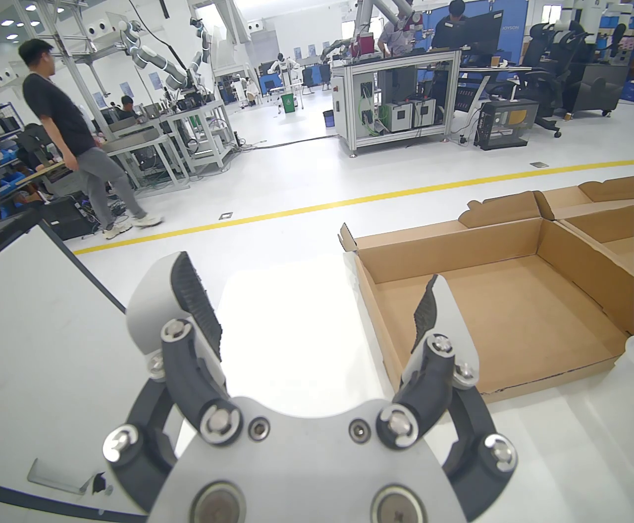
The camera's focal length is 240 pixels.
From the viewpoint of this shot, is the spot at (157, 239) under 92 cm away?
No
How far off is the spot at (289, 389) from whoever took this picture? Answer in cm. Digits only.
29.6
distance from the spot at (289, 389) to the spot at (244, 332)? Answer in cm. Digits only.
11.9
